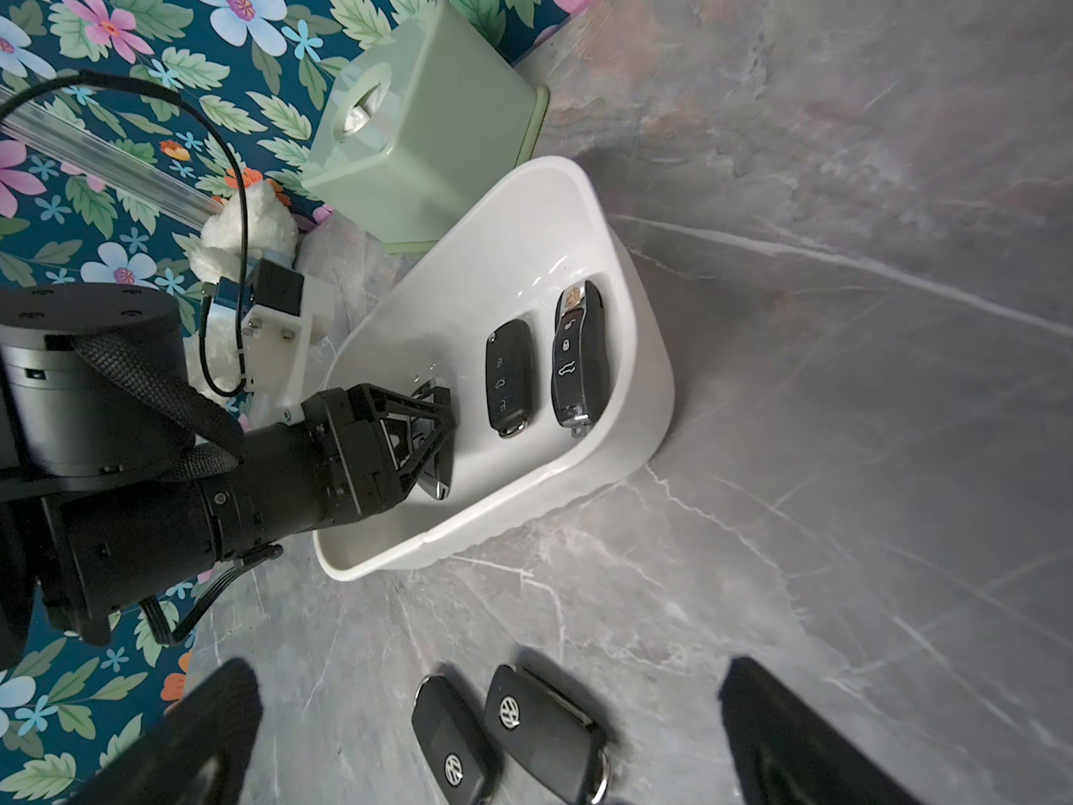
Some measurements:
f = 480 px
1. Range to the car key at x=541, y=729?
I'd estimate 22 cm.
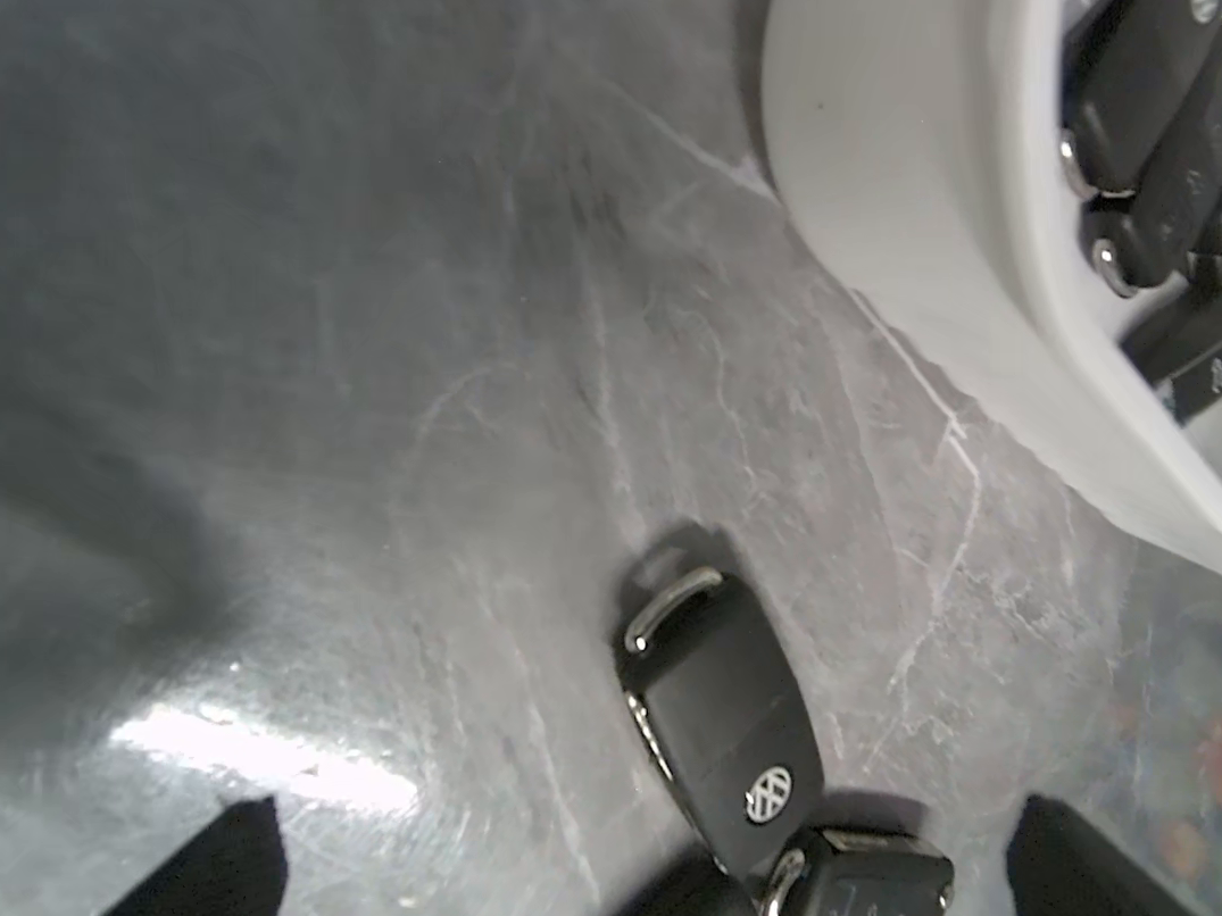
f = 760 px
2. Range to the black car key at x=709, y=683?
I'd estimate 15 cm.
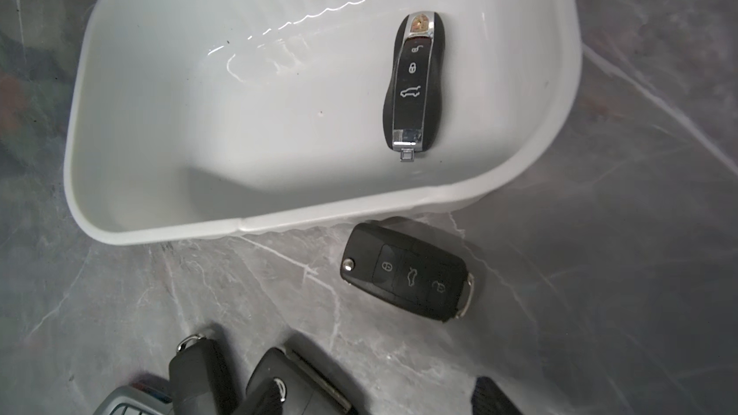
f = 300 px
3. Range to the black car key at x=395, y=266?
I'd estimate 15 cm.
